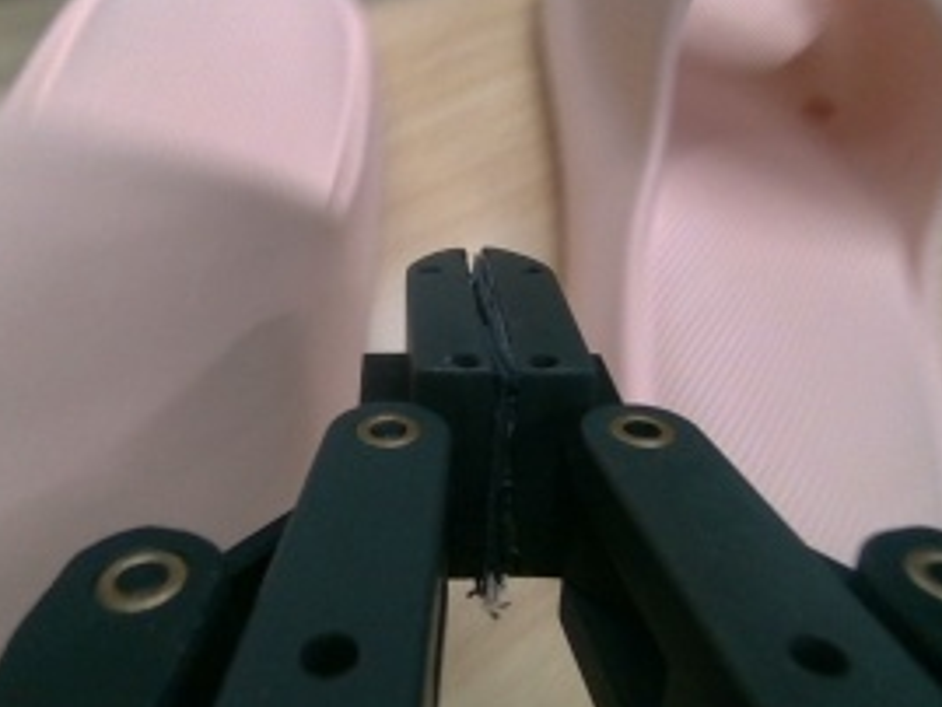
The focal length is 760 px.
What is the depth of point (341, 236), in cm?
19.4
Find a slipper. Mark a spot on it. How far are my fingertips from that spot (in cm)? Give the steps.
Where the fingertips would meet: at (491, 339), depth ≈ 11.2 cm
Slipper: at (761, 54), depth ≈ 24.6 cm
Forward = object depth - fingertip depth = 24.6 - 11.2 = 13.4 cm
Right of the fingertips ≈ 10.0 cm
Down from the fingertips ≈ -9.1 cm
Total distance = √(forward² + right² + down²) = √(13.4² + 10.0² + (-9.1)²) = 19.0 cm
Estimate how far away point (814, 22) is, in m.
0.243
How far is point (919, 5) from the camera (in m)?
0.178
